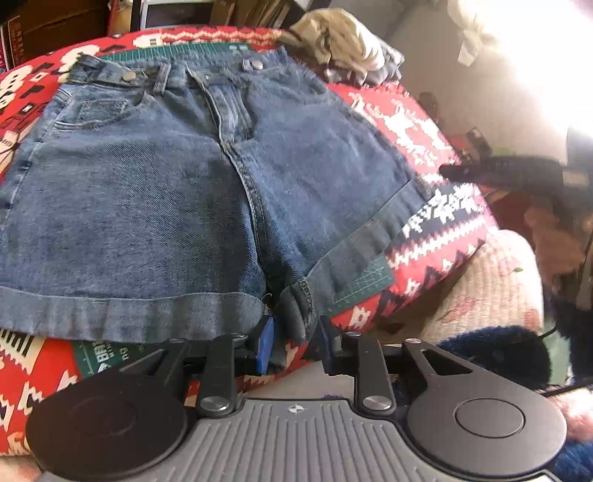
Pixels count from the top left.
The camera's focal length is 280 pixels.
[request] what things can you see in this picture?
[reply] there are denim shorts, a green gridded mat, a red patterned cloth, a crumpled beige and grey cloth, and a second gripper off to the right.
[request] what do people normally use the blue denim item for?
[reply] wearing on the lower body
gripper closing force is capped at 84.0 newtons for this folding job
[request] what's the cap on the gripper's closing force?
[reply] 84.0 newtons
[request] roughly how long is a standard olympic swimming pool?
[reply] an olympic swimming pool is 50 metres long.
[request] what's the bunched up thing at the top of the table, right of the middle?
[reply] it's a crumpled bundle of beige and grey fabric.
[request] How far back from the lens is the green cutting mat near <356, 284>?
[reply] About 25.8 centimetres.
